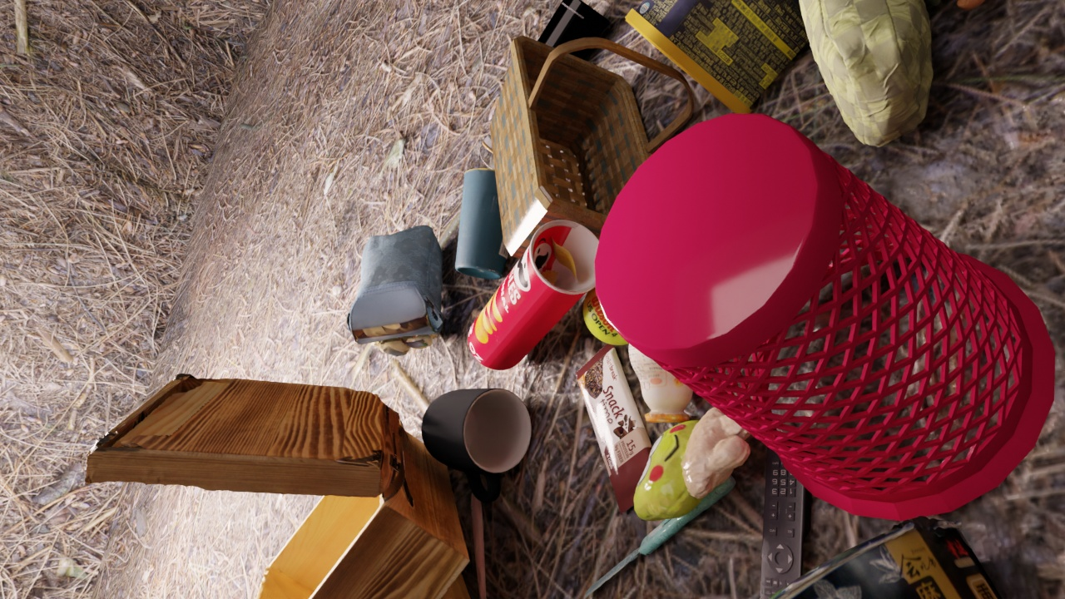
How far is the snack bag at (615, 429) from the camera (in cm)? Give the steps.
Opposite edges: (585, 364), (632, 506)
Real size ≈ 13.5 cm
Size in the image = √((632 - 585)² + (506 - 364)²) = 150 px
Focal length ≈ 760 px
Distance = focal length · real size / size in the image = 760 · 13.5 / 150 = 68.4 cm
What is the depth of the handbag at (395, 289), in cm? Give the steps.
Opposite edges: (398, 231), (398, 355)
Real size ≈ 16.5 cm
Size in the image = 355 - 231 = 124 px
Distance = focal length · real size / size in the image = 760 · 16.5 / 124 = 101.1 cm
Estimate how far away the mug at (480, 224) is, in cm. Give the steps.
Opposite edges: (489, 168), (478, 277)
Real size ≈ 13.5 cm
Size in the image = √((489 - 478)² + (277 - 168)²) = 110 px
Distance = focal length · real size / size in the image = 760 · 13.5 / 110 = 93.3 cm
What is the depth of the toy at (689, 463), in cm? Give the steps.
Opposite edges: (634, 511), (737, 424)
Real size ≈ 10.1 cm
Size in the image = √((737 - 634)² + (511 - 424)²) = 135 px
Distance = focal length · real size / size in the image = 760 · 10.1 / 135 = 56.9 cm
